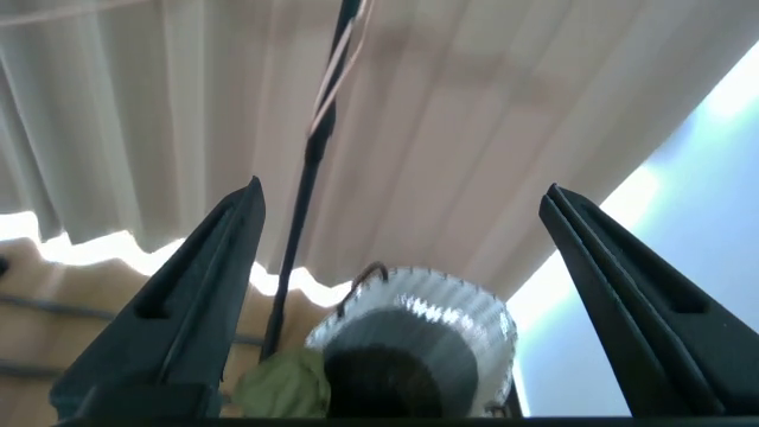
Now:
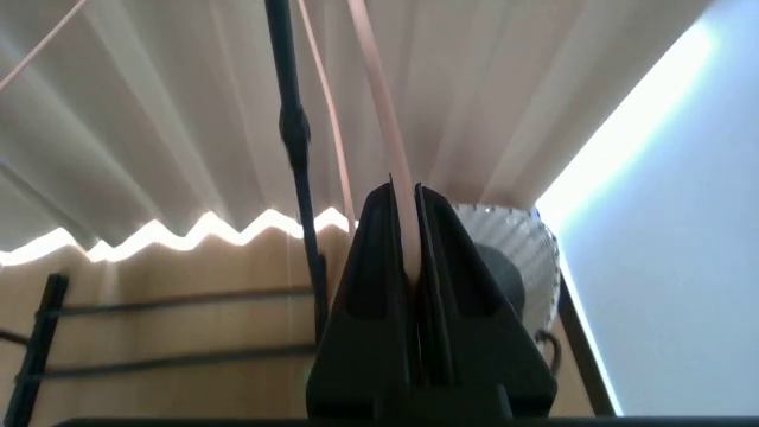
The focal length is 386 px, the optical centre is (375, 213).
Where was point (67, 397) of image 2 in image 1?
out of view
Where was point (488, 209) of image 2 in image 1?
[457, 282]
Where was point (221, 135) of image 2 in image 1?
[229, 159]
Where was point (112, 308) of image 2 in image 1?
[43, 306]
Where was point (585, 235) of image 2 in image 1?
[544, 345]
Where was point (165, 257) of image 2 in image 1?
[122, 277]
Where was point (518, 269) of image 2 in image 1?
[474, 354]
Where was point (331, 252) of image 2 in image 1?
[290, 314]
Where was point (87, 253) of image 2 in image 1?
[43, 245]
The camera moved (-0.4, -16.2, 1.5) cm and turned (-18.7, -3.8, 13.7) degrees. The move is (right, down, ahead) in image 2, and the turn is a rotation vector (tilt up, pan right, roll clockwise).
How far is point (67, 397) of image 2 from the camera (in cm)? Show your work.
Match in image 1: out of view, so can't triangulate
Estimated depth: about 88.8 cm
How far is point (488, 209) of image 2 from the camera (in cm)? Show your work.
Match in image 1: (457, 282)
Lens distortion: small
Without the rotation = (457, 282) rotated by (18.7, 3.8, -13.7) degrees = (484, 131)
Disparity in y = 131 - 209 = -78 px
Pixels from centre = 131 - 213 = -82 px
Depth = (focal length * move down - pixels from centre * move ahead) / disparity = (386 * (-16.2) - (-82) * 1.5) / (-78) = (-6253.2 - (-123)) / (-78) = -6130.2 / (-78) = 78.6 cm
